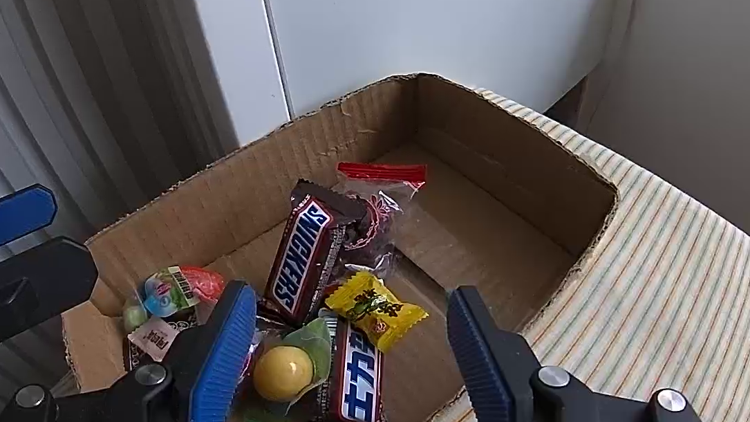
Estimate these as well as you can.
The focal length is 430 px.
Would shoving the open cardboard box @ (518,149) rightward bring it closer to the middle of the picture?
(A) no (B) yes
(A) no
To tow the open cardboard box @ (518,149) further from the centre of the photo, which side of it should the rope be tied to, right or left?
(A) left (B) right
(B) right
